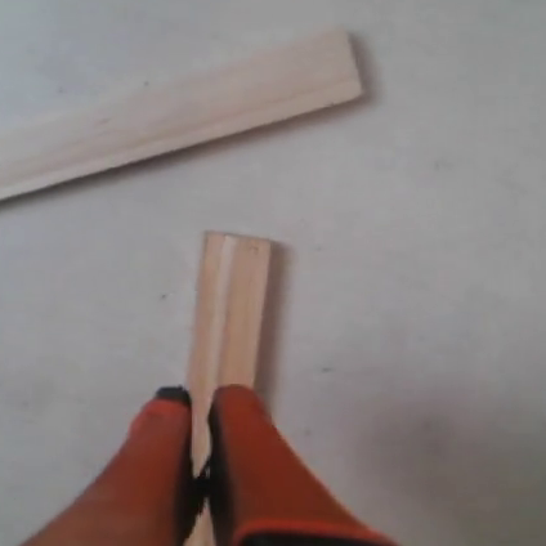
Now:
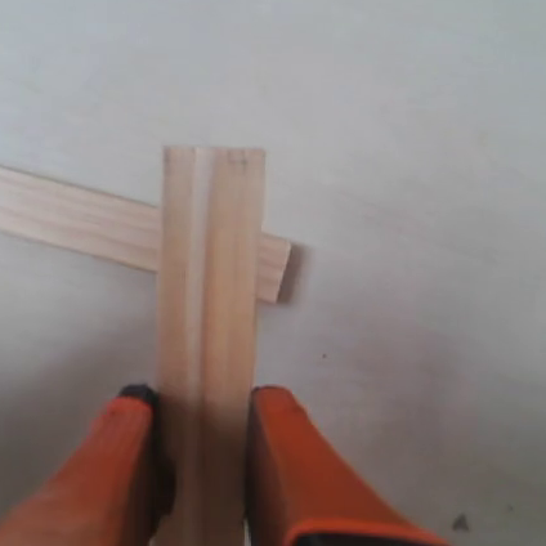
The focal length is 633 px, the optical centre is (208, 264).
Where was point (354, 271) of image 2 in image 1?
out of view
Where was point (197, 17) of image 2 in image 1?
out of view
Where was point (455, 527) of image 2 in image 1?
out of view
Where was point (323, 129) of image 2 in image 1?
out of view
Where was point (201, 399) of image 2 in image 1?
moved
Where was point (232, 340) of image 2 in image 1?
moved
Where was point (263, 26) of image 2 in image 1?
out of view
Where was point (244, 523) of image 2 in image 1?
on the gripper
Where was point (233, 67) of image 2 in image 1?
out of view
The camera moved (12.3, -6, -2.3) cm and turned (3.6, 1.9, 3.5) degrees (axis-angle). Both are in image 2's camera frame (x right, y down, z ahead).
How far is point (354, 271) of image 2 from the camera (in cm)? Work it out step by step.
Match in image 1: out of view, so can't triangulate
Depth: about 17.6 cm
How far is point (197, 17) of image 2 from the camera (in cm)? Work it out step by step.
Match in image 1: out of view, so can't triangulate
Depth: about 17.5 cm
